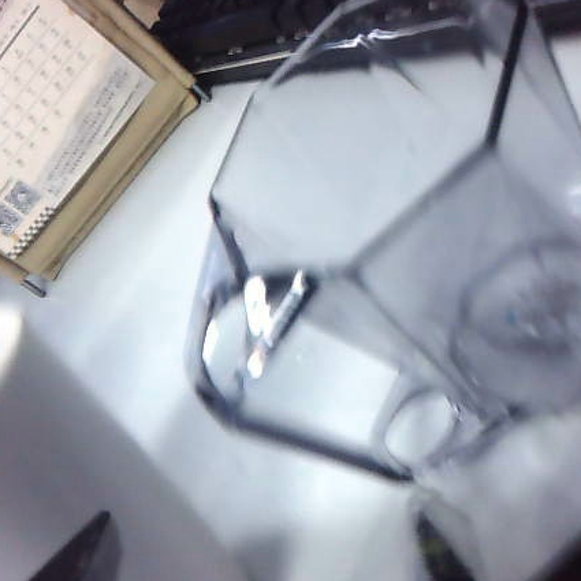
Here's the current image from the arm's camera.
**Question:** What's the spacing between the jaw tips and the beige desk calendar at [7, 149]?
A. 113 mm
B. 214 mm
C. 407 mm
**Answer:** C

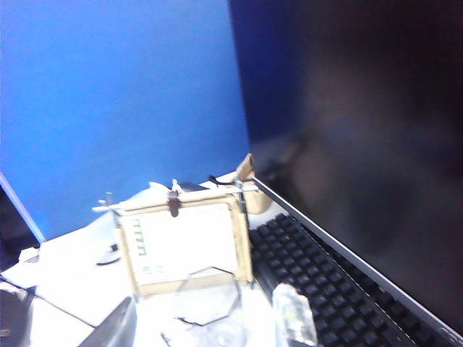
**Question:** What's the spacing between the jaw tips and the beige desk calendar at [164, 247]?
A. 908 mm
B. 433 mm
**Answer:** B

